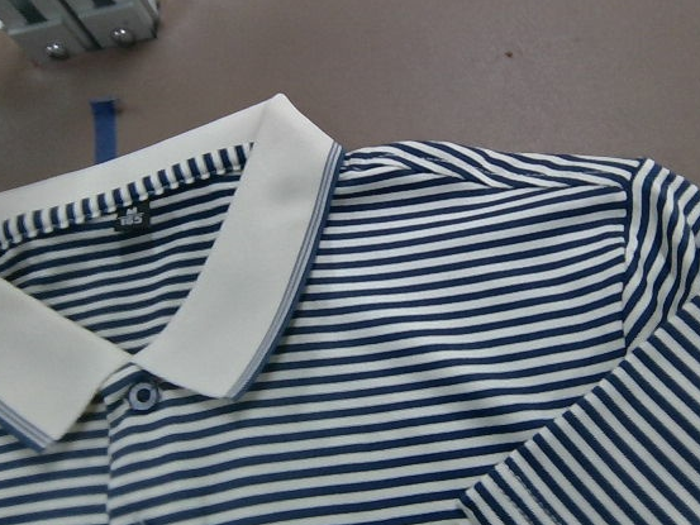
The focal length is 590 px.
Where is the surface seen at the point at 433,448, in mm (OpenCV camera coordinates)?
(29, 63, 200)

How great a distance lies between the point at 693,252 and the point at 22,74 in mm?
310

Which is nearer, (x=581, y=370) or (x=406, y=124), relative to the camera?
(x=581, y=370)

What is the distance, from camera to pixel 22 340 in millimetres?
231

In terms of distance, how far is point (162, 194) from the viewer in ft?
0.812

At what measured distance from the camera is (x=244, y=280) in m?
0.226

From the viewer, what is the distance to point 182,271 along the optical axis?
9.44 inches

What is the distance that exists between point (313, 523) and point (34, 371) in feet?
0.389

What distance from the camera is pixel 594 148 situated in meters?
0.233

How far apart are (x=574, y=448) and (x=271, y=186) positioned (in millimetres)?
147

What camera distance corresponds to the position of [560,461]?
19.0 centimetres

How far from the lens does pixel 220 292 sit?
0.226m

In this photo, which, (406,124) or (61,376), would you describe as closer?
(61,376)

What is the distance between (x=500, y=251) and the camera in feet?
0.721

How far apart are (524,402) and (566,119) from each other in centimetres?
11.9

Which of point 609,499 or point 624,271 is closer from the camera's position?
point 609,499

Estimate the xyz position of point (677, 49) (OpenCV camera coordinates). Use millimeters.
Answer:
(140, -91, 242)

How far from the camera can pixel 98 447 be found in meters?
0.219

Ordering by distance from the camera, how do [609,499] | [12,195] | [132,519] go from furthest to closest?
[12,195] → [132,519] → [609,499]

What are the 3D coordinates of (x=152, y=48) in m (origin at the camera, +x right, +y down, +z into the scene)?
(-0.095, -0.103, 0.284)

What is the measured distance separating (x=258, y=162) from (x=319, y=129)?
0.029 m

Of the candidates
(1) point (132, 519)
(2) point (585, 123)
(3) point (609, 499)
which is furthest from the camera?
(2) point (585, 123)

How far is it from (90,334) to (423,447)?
0.437 feet
